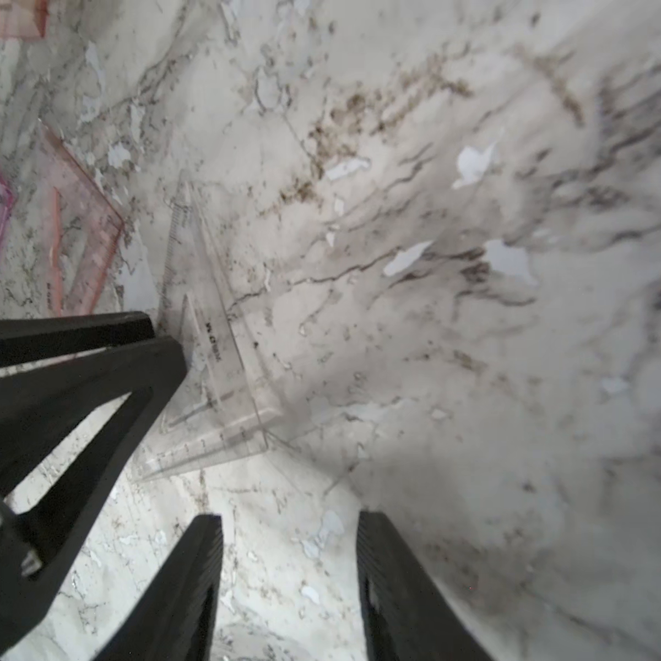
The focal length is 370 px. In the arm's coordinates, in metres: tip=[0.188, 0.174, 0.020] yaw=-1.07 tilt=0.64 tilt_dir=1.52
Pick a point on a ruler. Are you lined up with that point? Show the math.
Ruler: at (209, 421)
Spot straight below the gripper: (314, 503)
Error right in the image ~ -0.042 m
Error up in the image ~ 0.015 m
Image right, in the arm's axes = (cos(yaw), sin(yaw)) = (cos(-1.07), sin(-1.07)) = (0.480, -0.877)
Image up, in the arm's axes = (-sin(yaw), cos(yaw)) = (0.877, 0.480)
Move = error right * image right + error up * image up = -0.042 * (0.480, -0.877) + 0.015 * (0.877, 0.480) = (-0.007, 0.044) m
Goal = tip + move = (0.188, 0.174) + (-0.007, 0.044) = (0.181, 0.218) m
Distance to move = sqrt((-0.007)**2 + 0.044**2) = 0.045 m
Lined up (within 0.02 m)? 0.045 >= 0.02, so no
